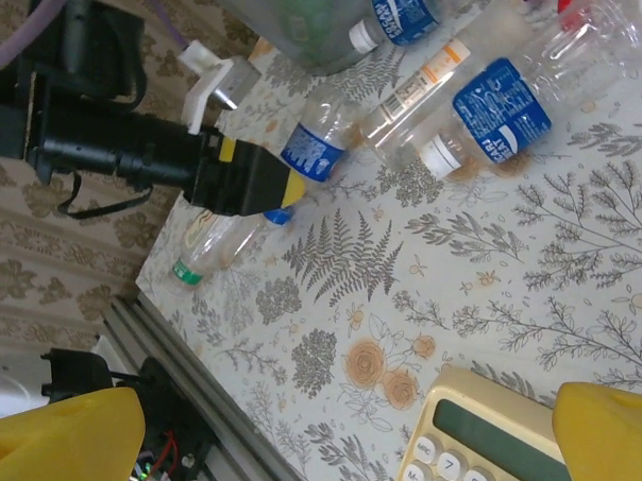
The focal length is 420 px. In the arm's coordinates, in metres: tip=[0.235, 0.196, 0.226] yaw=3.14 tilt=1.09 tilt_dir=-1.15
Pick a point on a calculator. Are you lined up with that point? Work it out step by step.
Calculator: at (483, 445)
Where the gripper would land if lowered vertically: (574, 443)
Offset right in the image ≈ -0.047 m
Offset up in the image ≈ 0.001 m
Image right, in the arm's axes = (cos(yaw), sin(yaw)) = (cos(3.14), sin(3.14)) = (-1.000, 0.002)
Image up, in the arm's axes = (-sin(yaw), cos(yaw)) = (-0.002, -1.000)
Move = offset right × image right + offset up × image up = -0.047 × (-1.000, 0.002) + 0.001 × (-0.002, -1.000) = (0.047, -0.001) m
Goal = tip + move = (0.235, 0.196) + (0.047, -0.001) = (0.282, 0.195) m
Distance to move = √(0.047² + (-0.001)²) = 0.047 m
Lined up (within 0.02 m)? 0.047 ≥ 0.02, so no
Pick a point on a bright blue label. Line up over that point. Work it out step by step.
Bright blue label: at (504, 116)
Where the gripper would land if lowered vertically: (574, 443)
Offset right in the image ≈ 0.022 m (as if seen from straight overhead; perspective puts the point's pixel left of the landing spot)
Offset up in the image ≈ 0.200 m
Image right, in the arm's axes = (cos(yaw), sin(yaw)) = (cos(3.14), sin(3.14)) = (-1.000, 0.002)
Image up, in the arm's axes = (-sin(yaw), cos(yaw)) = (-0.002, -1.000)
Move = offset right × image right + offset up × image up = 0.022 × (-1.000, 0.002) + 0.200 × (-0.002, -1.000) = (-0.022, -0.200) m
Goal = tip + move = (0.235, 0.196) + (-0.022, -0.200) = (0.213, -0.004) m
Distance to move = √((-0.022)² + (-0.200)²) = 0.201 m
Lined up before the move (within 0.02 m)? 0.201 ≥ 0.02, so no
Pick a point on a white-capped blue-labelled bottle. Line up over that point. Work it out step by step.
White-capped blue-labelled bottle: at (324, 132)
Where the gripper would land if lowered vertically: (574, 443)
Offset right in the image ≈ -0.142 m
Offset up in the image ≈ 0.289 m
Image right, in the arm's axes = (cos(yaw), sin(yaw)) = (cos(3.14), sin(3.14)) = (-1.000, 0.002)
Image up, in the arm's axes = (-sin(yaw), cos(yaw)) = (-0.002, -1.000)
Move = offset right × image right + offset up × image up = -0.142 × (-1.000, 0.002) + 0.289 × (-0.002, -1.000) = (0.141, -0.289) m
Goal = tip + move = (0.235, 0.196) + (0.141, -0.289) = (0.376, -0.093) m
Distance to move = √(0.141² + (-0.289)²) = 0.322 m
Lined up before the move (within 0.02 m)? 0.322 ≥ 0.02, so no
